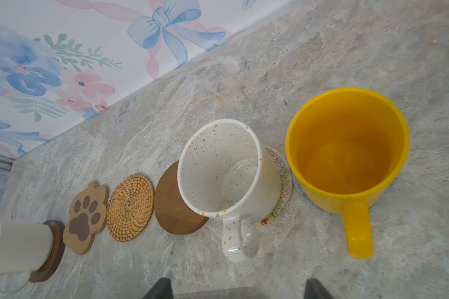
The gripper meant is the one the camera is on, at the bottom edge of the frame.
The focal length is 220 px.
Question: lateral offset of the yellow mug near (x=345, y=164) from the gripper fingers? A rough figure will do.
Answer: 12 cm to the right

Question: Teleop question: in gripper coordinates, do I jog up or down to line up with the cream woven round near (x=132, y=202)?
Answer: Down

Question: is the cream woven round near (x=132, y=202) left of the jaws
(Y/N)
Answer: Y

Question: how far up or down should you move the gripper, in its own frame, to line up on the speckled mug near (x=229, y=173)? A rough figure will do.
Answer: 5 cm down

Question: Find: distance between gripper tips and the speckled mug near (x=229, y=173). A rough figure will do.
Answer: Approximately 20 cm

